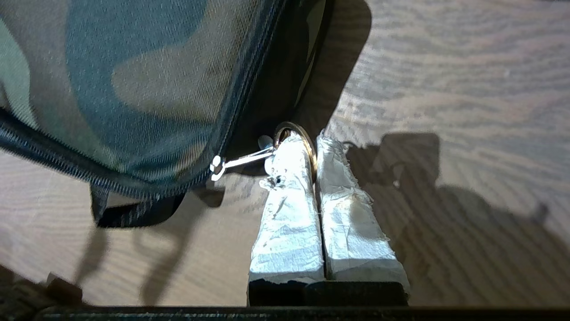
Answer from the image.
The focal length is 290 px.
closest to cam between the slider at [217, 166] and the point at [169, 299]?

slider at [217, 166]

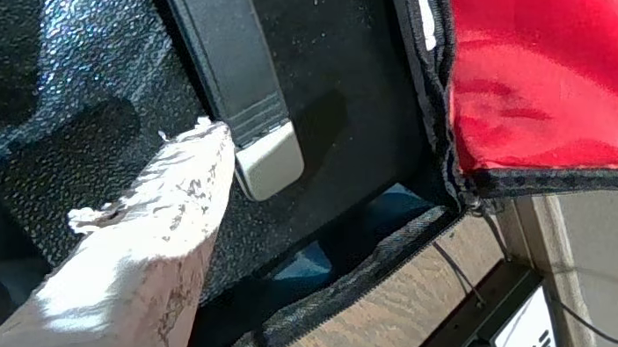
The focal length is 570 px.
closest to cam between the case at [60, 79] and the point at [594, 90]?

case at [60, 79]

